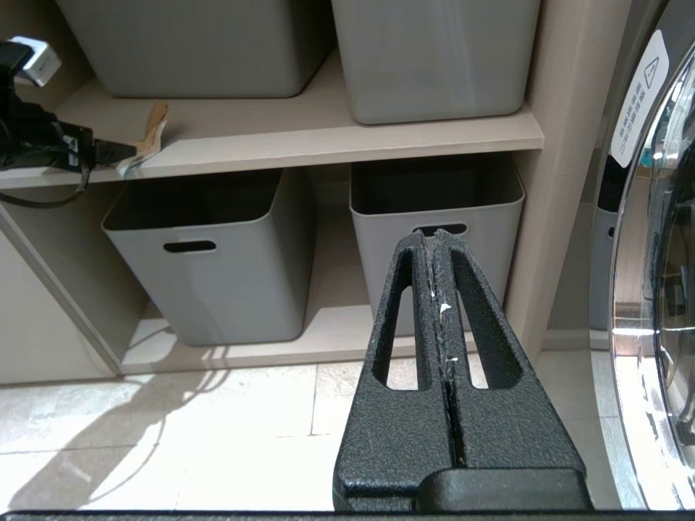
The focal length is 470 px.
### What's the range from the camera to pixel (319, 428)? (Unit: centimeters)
79.8

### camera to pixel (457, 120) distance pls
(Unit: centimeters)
61.2

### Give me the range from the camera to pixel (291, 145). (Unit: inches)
24.4

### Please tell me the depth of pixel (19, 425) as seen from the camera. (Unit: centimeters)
87.6

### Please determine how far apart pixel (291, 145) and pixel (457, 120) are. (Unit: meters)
0.221

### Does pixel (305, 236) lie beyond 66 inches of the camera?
no

